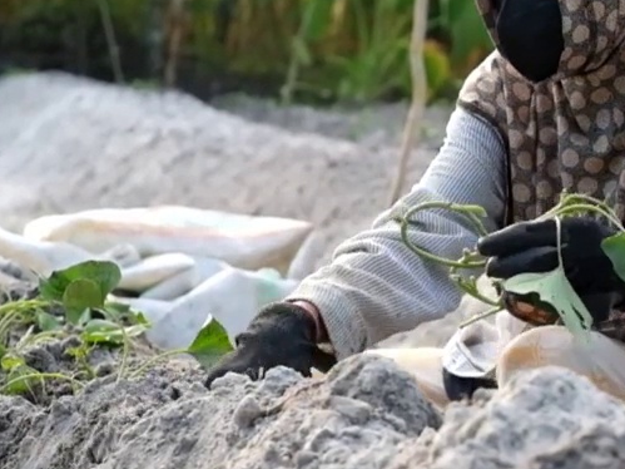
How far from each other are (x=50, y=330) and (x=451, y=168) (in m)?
0.79

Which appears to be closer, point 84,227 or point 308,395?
point 308,395

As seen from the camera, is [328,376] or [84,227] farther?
[84,227]

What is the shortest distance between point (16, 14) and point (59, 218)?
10330mm

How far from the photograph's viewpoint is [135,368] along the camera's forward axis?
10.6 feet

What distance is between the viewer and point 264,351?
3110 millimetres

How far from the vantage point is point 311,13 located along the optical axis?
1406 cm

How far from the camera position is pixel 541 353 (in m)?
3.05

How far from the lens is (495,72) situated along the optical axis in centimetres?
346

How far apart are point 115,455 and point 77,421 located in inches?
11.1

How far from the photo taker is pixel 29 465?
298cm

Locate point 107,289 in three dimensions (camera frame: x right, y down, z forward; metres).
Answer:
(-0.35, 0.09, 3.67)

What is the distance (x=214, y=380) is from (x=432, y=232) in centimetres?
59

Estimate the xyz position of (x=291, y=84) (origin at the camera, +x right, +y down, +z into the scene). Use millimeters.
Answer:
(-143, -1015, 14384)

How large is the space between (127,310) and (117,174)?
5779 millimetres

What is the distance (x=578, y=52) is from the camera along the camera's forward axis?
10.5ft

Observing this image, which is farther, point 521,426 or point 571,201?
point 571,201

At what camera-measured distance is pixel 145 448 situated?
2.69 m

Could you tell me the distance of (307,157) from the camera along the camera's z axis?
30.4 feet

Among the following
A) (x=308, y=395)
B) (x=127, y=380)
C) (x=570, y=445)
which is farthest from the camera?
(x=127, y=380)

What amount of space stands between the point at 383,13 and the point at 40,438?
1173 centimetres

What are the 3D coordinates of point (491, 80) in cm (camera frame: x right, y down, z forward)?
(30, -25, 348)

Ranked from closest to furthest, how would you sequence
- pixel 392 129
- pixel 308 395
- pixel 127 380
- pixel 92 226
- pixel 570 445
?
1. pixel 570 445
2. pixel 308 395
3. pixel 127 380
4. pixel 92 226
5. pixel 392 129
